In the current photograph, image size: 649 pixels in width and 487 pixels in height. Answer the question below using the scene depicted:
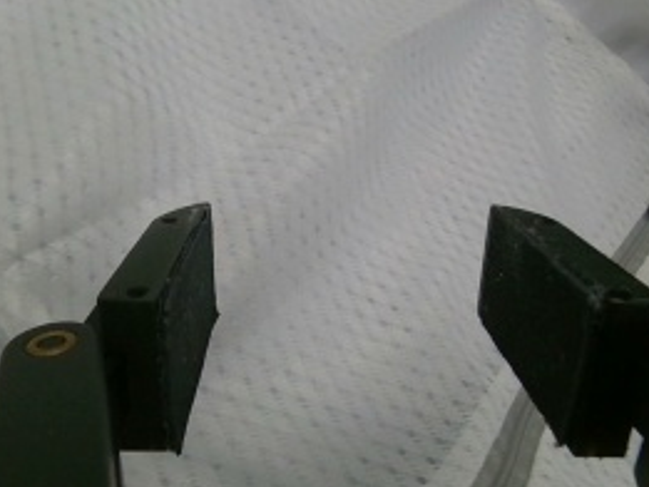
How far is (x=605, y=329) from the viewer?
7.3 cm

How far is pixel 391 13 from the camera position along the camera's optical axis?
0.733ft

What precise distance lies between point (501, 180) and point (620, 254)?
0.191ft

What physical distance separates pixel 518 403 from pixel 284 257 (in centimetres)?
8.8

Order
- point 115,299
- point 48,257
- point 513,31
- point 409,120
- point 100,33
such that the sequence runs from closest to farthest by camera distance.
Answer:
point 115,299, point 48,257, point 100,33, point 409,120, point 513,31

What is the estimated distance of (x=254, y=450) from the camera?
0.137 meters

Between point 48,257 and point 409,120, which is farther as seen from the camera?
point 409,120

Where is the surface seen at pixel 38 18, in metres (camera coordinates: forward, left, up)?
(0.160, 0.088, 0.069)

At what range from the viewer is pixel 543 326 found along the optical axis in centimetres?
8.5

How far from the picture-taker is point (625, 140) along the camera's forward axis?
0.827ft

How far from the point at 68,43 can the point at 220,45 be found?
0.160 ft

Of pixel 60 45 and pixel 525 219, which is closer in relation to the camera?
pixel 525 219

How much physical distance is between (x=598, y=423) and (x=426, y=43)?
18.2 cm

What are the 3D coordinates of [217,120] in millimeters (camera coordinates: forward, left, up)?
(171, 34, 39)

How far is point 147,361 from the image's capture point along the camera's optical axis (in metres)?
0.071

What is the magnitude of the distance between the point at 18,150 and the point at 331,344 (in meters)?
0.102

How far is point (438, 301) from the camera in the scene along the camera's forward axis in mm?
176

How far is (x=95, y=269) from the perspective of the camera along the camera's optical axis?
0.451 ft

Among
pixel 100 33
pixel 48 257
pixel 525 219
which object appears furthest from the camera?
pixel 100 33

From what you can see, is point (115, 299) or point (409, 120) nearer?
point (115, 299)

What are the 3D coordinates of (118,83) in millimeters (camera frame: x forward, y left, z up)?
(161, 63, 49)

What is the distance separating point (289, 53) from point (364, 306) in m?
0.096

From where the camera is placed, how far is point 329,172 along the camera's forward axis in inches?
7.05
